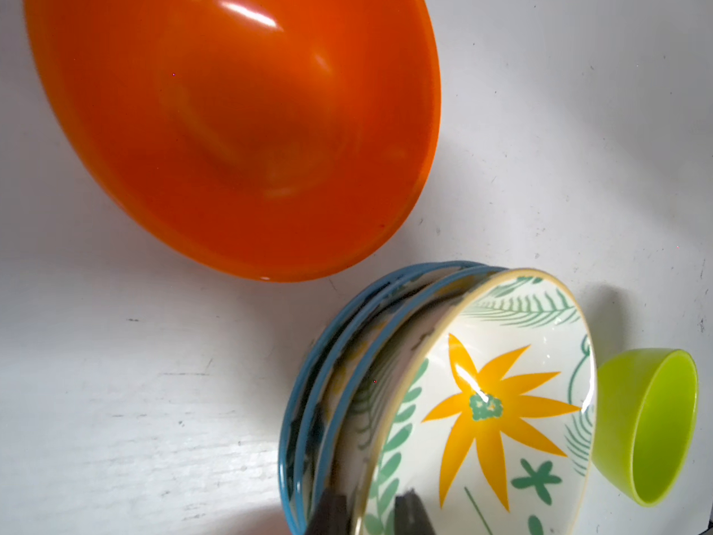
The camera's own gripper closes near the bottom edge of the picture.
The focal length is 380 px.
1. From this vantage point, how far off is the floral yellow-flower bowl at (480, 428) in cm? Answer in JSON.
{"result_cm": 17.2}
2. What is the forward (approach-axis) distance from the jaw tips to the lime green bowl at (631, 411) in cm? Answer in JSON.
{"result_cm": 13.2}
3. Sideways distance, fingertips to the lime green bowl at (631, 411) in cm? Answer in JSON. Count left as positive.
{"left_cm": -17.3}
4. how far left or right do the fingers have to go to be in line with the floral yellow-flower bowl at (480, 428)
Answer in cm. Answer in JSON. Count left as positive.
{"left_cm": -4.8}
